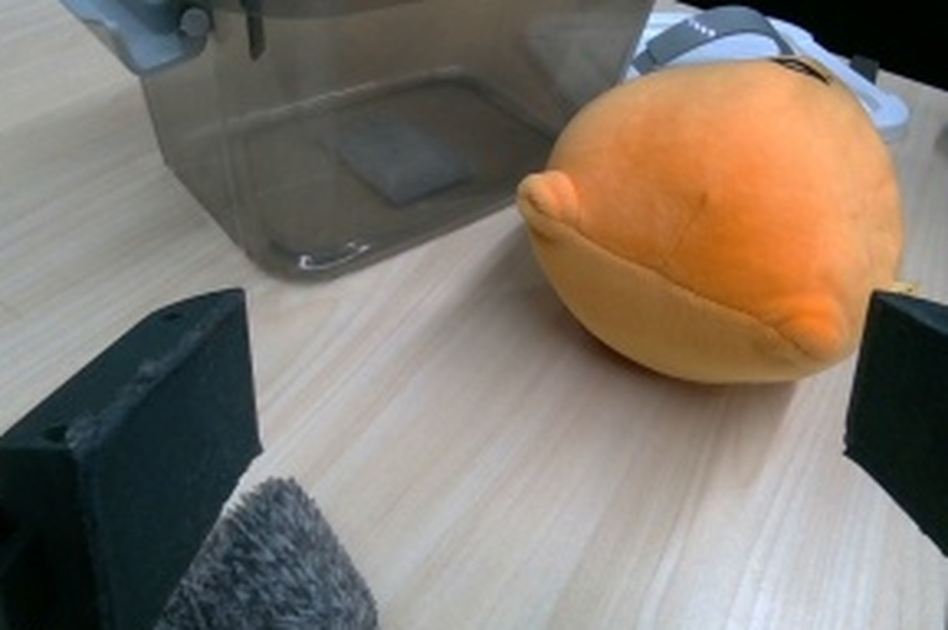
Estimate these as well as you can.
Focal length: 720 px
Edge to edge, the toy at x=706, y=205 spans 13 cm.
